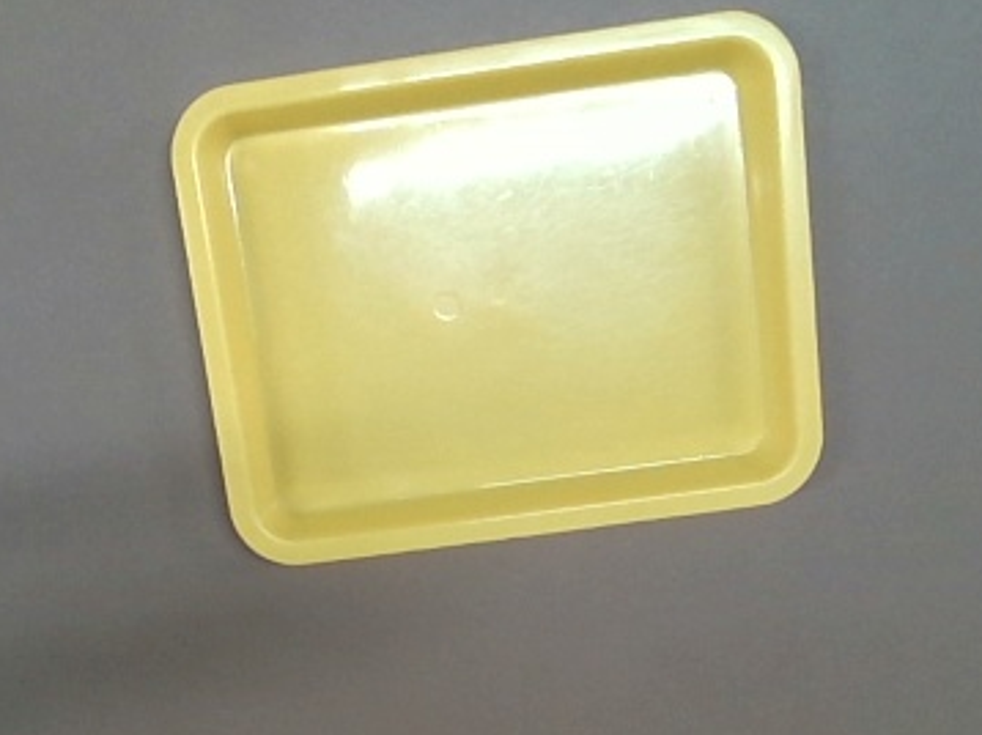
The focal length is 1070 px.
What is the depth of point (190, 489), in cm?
63.1
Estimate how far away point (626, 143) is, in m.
0.59
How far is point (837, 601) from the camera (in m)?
0.63
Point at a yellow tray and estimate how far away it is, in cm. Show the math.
Location: (508, 303)
Endpoints: (201, 336), (806, 249)
Span in the image = √((806 - 201)² + (336 - 249)²) = 611 px
Physical span ≈ 33.2 cm
Distance from the camera = focal length × physical span / span in the image = 1070 × 33.2 / 611 = 58.1 cm
